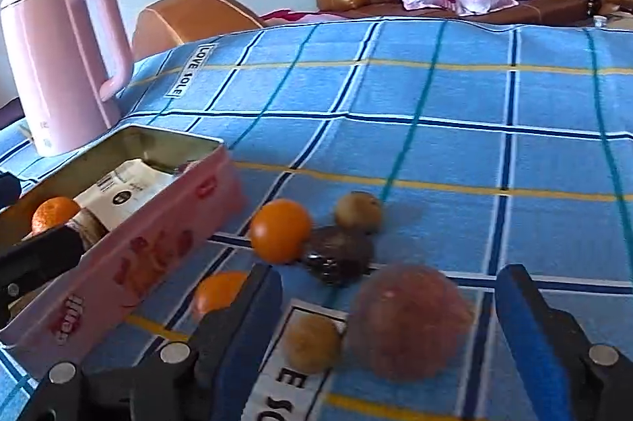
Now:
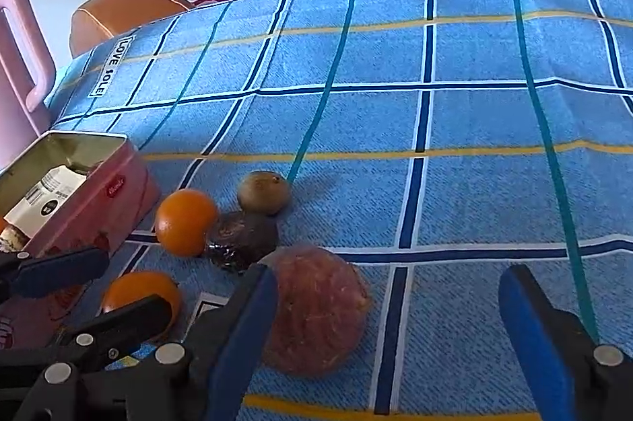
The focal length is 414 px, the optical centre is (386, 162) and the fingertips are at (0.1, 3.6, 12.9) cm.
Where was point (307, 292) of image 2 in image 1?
[423, 304]
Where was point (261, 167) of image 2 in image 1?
[353, 188]
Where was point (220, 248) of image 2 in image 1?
[321, 258]
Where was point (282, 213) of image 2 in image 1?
[376, 232]
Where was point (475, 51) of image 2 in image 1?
[554, 100]
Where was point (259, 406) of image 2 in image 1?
[350, 409]
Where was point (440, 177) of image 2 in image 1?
[523, 215]
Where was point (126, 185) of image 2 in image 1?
[217, 188]
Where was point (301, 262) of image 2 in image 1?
[418, 276]
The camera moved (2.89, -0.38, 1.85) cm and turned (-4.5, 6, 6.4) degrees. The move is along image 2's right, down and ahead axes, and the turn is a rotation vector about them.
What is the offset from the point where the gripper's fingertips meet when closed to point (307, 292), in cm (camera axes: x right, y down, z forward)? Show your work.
In image 1: (423, 304)
Lens distortion: too large to triangulate
Estimated depth ≈ 13.0 cm
Right of the camera ≈ -2.6 cm
Down from the camera ≈ 4.3 cm
From the fingertips = (right, down, depth) − fingertips = (-2.6, 4.3, 13.0) − (0.1, 3.6, 12.9) = (-2.7, 0.7, 0.1) cm
Between the fingers? maybe
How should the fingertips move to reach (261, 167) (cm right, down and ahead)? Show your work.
In image 1: (353, 188)
Lens distortion: too large to triangulate
Estimated depth ≈ 26.0 cm
Right of the camera ≈ -8.1 cm
Down from the camera ≈ 0.3 cm
From the fingertips = (right, down, depth) − fingertips = (-8.1, 0.3, 26.0) − (0.1, 3.6, 12.9) = (-8.2, -3.3, 13.1) cm
Between the fingers? no
